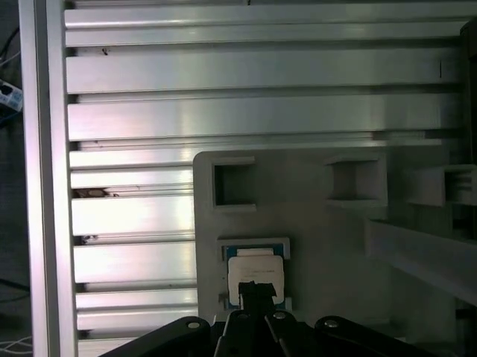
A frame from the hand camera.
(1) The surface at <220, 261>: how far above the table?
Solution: 1.8 cm
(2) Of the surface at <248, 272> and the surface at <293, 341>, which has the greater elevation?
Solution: the surface at <293, 341>
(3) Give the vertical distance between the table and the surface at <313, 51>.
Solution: 0.0 cm
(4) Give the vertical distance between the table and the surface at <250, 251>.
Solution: 2.0 cm
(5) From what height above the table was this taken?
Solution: 24.9 cm
